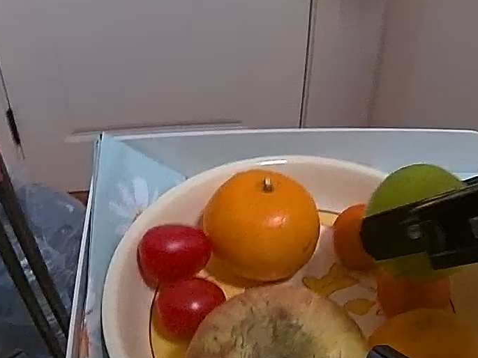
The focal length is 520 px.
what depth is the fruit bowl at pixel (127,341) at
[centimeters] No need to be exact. 23
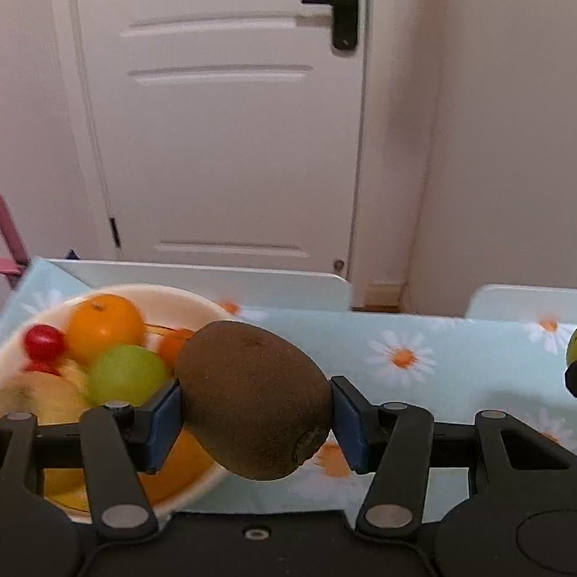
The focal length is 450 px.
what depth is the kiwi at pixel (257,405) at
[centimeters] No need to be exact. 13
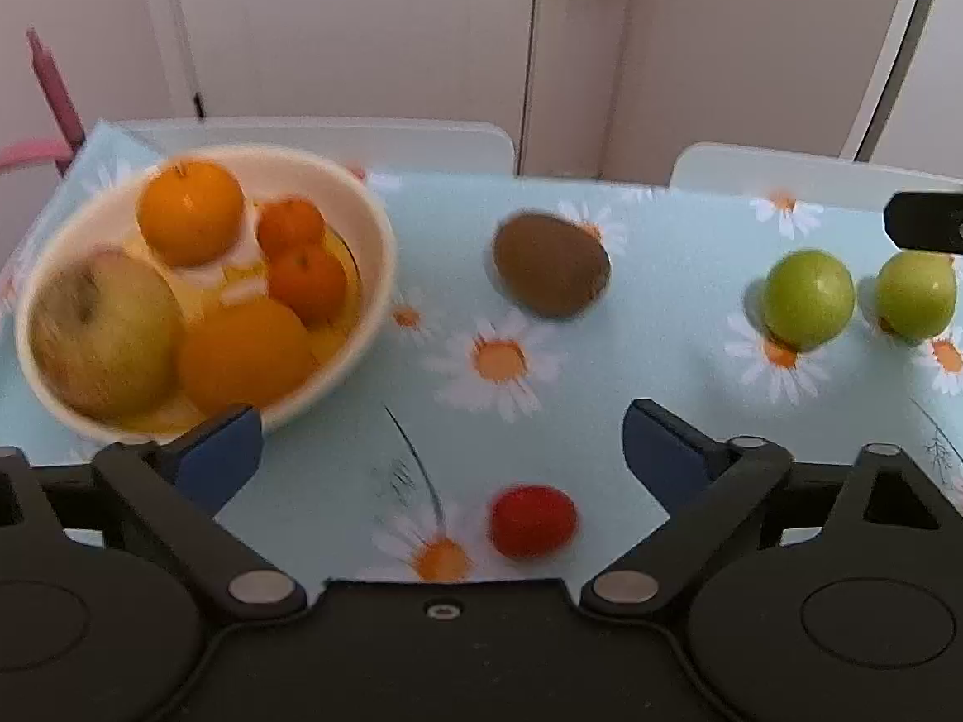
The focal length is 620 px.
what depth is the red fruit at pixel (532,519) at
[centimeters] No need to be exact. 22
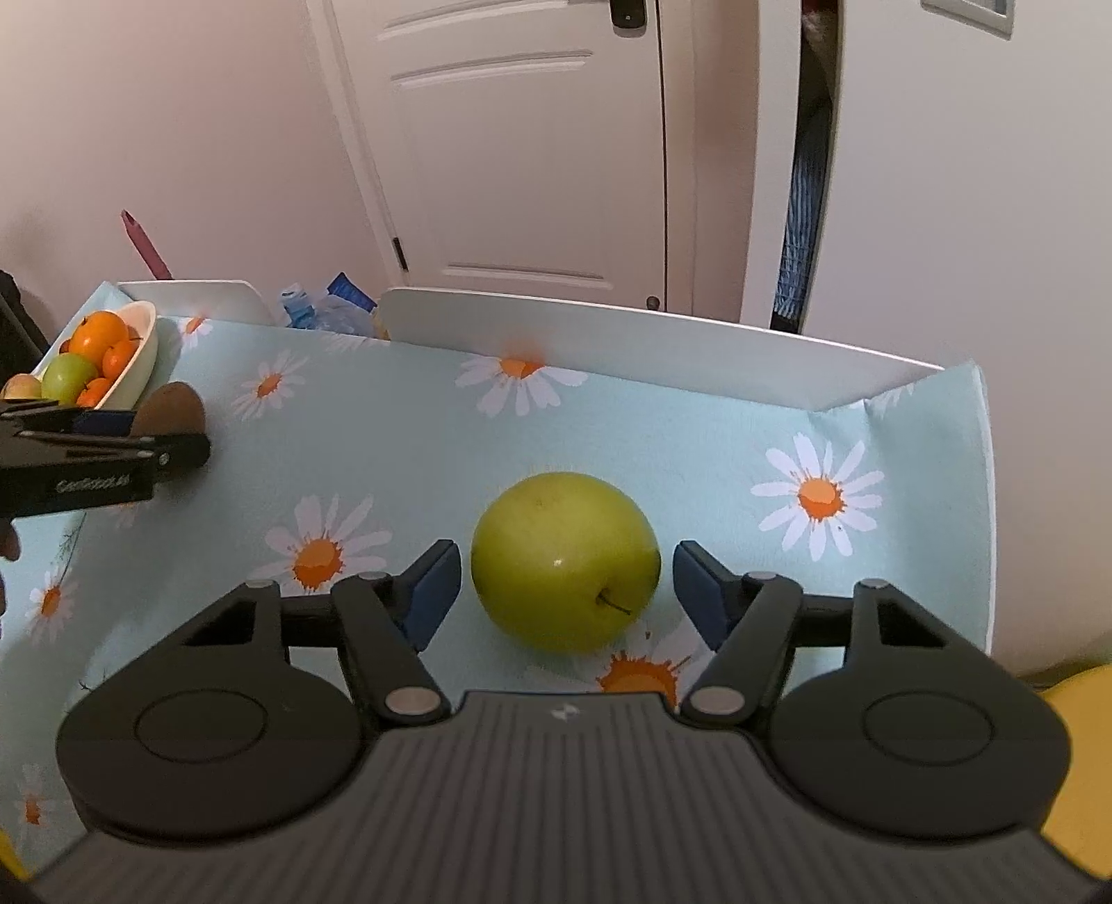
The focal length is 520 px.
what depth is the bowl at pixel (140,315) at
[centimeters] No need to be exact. 32
